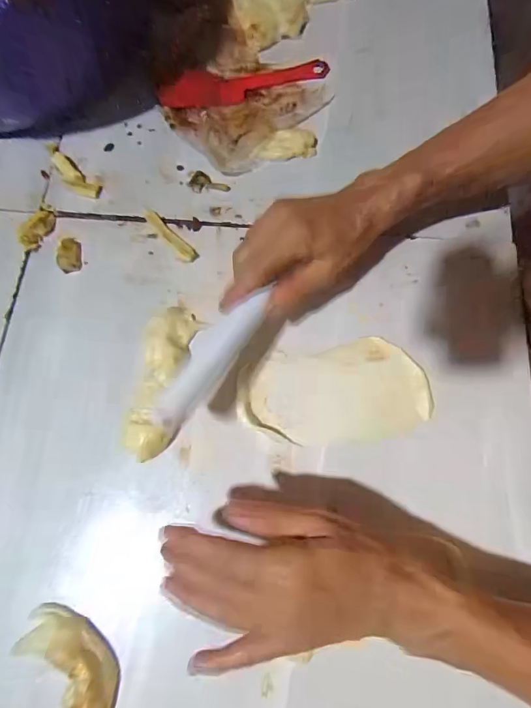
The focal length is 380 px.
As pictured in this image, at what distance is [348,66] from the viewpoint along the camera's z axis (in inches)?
16.00

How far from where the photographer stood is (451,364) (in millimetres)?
350

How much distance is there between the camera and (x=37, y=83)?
0.388m

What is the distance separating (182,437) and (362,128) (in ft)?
1.367

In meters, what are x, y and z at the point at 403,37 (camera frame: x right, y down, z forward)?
(0.137, -0.315, 0.380)

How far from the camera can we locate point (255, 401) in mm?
338

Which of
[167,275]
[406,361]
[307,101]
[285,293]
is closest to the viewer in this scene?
[285,293]

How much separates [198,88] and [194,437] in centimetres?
38.4

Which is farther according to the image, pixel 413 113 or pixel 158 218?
pixel 413 113

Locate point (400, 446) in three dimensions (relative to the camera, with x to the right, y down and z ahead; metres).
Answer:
(0.118, 0.081, 0.333)

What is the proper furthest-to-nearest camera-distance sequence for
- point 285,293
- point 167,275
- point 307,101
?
point 307,101, point 167,275, point 285,293

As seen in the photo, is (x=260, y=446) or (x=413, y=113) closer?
(x=260, y=446)

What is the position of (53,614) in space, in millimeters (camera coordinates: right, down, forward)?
(-165, 203, 297)

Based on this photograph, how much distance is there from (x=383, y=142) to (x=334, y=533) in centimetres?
45.9

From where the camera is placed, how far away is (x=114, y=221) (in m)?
0.404

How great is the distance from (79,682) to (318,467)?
0.233m

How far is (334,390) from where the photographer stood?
0.342 meters

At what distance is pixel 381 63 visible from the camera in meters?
0.403

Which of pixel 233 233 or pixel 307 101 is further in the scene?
pixel 307 101

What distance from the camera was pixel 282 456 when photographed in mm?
330

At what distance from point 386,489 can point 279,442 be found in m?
0.098

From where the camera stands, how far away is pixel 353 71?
410mm

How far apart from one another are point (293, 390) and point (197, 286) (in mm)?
142
